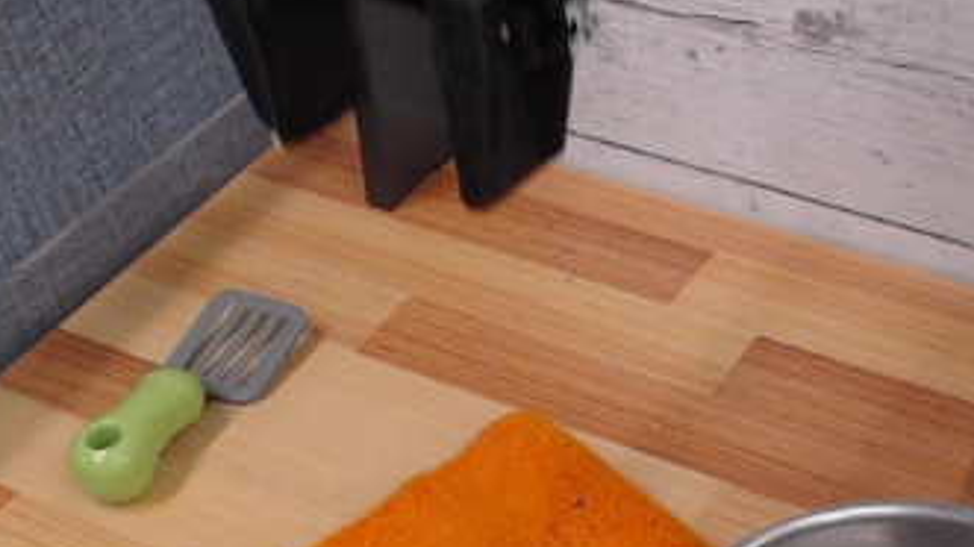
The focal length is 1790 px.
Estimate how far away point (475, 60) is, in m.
0.338
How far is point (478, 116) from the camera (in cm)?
34.8
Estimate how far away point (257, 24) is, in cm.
37.3
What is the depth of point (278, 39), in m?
0.380
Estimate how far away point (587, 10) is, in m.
0.339
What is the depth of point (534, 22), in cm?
33.6
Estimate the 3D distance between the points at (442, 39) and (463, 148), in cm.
2.4
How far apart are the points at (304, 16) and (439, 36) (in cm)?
5.9
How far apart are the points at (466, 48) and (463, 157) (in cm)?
2.7
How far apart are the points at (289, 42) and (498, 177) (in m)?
0.063
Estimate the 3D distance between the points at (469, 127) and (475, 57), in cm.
1.8
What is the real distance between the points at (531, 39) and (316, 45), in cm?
7.3
